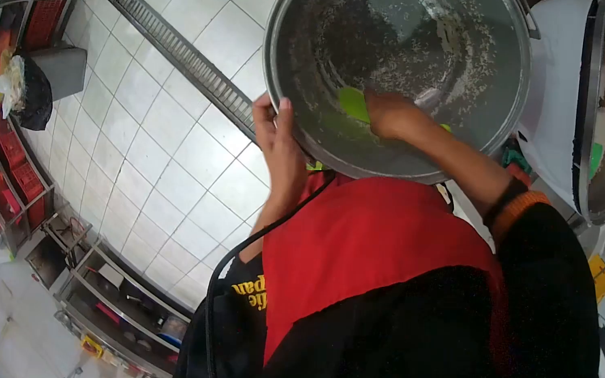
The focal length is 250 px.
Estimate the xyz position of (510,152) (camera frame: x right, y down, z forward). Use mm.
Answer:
(580, -93, 509)

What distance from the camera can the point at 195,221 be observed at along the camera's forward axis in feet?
5.189

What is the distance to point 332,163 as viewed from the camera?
1.101 feet

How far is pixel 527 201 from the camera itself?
186mm

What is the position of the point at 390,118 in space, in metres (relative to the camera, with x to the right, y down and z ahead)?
(0.113, -0.090, 0.296)

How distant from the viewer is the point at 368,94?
0.363m

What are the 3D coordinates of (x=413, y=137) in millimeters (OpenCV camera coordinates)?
(136, -63, 280)

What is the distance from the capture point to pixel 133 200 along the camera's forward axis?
1.550 meters

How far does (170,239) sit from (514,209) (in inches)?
77.88

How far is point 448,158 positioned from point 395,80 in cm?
30.6

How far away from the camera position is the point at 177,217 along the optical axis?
1590 mm

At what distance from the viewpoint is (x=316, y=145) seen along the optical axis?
33.4 cm

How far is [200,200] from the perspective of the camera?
1487mm

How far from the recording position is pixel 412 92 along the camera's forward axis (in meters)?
0.492

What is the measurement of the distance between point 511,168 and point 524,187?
1.451 feet
